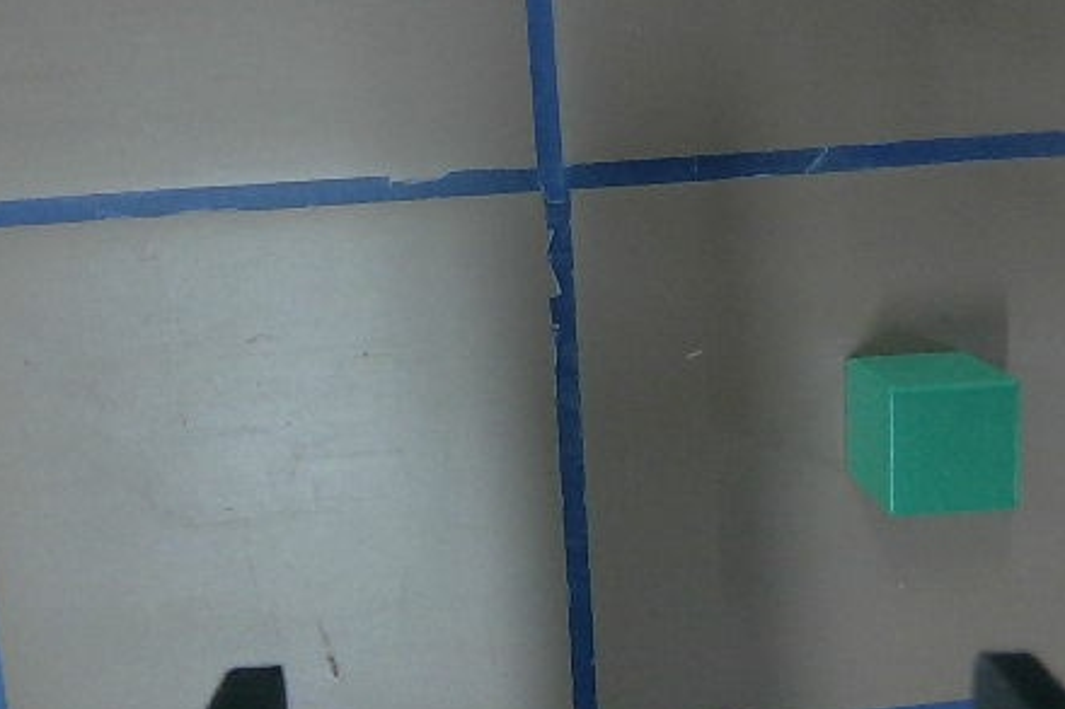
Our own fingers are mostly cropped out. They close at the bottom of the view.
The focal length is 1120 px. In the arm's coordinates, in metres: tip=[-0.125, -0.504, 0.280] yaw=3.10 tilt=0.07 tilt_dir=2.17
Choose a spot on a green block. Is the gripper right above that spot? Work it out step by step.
Green block: at (933, 422)
Going straight down, the gripper lands at: (536, 313)
Offset right in the picture: about 0.142 m
Offset up in the picture: about -0.034 m
Picture right, in the arm's axes = (cos(yaw), sin(yaw)) = (cos(3.10), sin(3.10)) = (-0.999, 0.042)
Picture up, in the arm's axes = (-sin(yaw), cos(yaw)) = (-0.042, -0.999)
Move = offset right * picture right + offset up * picture up = 0.142 * (-0.999, 0.042) + (-0.034) * (-0.042, -0.999) = (-0.140, 0.040) m
Goal = tip + move = (-0.125, -0.504) + (-0.140, 0.040) = (-0.265, -0.464) m
Distance to move = sqrt((-0.140)^2 + 0.040^2) = 0.146 m
Lined up (within 0.02 m)? 0.146 >= 0.02, so no
